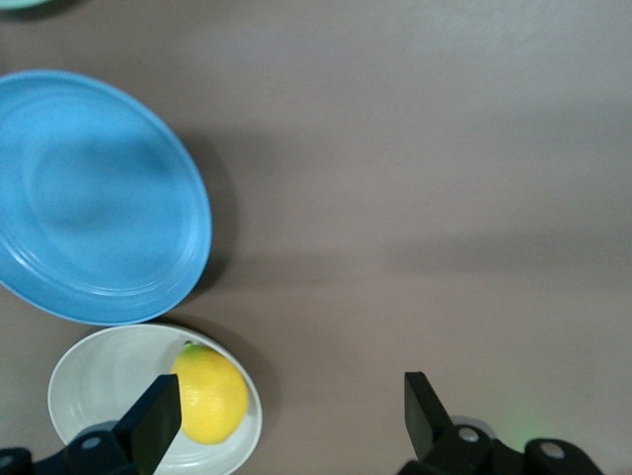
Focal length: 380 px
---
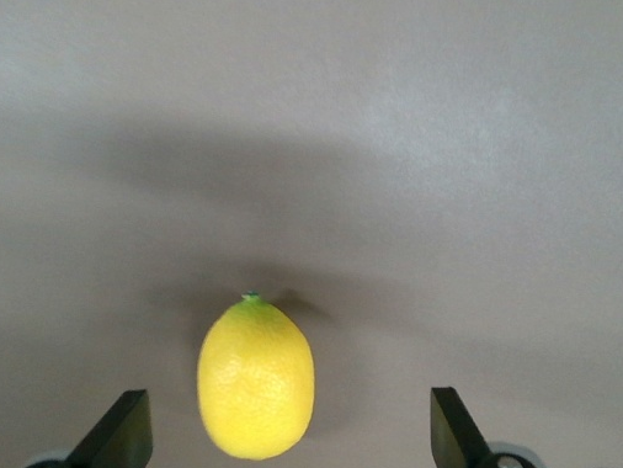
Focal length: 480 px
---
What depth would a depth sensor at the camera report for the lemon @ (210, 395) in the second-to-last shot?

From where the picture was taken, the lemon @ (210, 395) in the second-to-last shot is about 0.315 meters away.

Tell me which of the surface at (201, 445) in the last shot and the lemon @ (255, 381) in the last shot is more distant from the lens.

In terms of distance to the camera, between the surface at (201, 445) in the last shot and the lemon @ (255, 381) in the last shot the larger belongs to the surface at (201, 445) in the last shot.

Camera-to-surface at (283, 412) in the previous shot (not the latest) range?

The range from the camera to the surface at (283, 412) in the previous shot (not the latest) is 0.385 meters.

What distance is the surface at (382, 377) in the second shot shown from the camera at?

Along the camera's viewing axis, the surface at (382, 377) in the second shot shown is 0.274 meters out.

